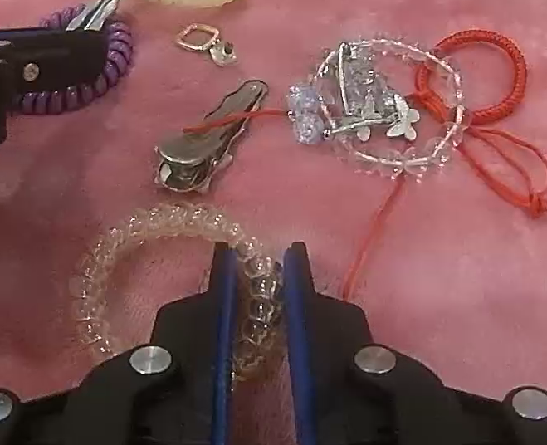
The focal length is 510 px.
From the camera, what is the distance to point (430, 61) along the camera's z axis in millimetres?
173

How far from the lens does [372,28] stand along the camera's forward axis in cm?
18.3

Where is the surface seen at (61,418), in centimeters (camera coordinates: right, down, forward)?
(-3.3, 3.3, 7.3)

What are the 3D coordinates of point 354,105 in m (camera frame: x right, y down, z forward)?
(0.027, -0.038, 0.162)

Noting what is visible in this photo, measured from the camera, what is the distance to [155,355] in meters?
0.083

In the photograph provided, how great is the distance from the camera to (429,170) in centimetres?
14.7

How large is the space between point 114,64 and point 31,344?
0.338 ft

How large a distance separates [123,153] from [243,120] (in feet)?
0.130

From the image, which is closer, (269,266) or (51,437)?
(51,437)

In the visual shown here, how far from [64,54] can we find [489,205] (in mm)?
135

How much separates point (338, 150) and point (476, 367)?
7.5 cm

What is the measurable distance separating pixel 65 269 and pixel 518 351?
4.76 inches

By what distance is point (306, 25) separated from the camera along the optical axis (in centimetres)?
18.5

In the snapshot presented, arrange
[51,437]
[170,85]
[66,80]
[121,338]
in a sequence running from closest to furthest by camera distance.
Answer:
[51,437] < [121,338] < [66,80] < [170,85]

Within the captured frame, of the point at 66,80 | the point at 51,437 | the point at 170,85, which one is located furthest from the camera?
the point at 170,85

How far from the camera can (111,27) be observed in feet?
0.593

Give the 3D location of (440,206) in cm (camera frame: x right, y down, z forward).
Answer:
(4.7, -0.4, 14.0)

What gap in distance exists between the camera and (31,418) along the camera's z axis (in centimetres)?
7.1

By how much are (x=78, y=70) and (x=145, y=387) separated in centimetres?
11.6

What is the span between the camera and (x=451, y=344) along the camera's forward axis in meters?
0.119

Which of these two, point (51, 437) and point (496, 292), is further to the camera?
point (496, 292)

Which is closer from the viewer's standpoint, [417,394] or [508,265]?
[417,394]

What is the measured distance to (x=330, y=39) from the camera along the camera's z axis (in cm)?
18.1
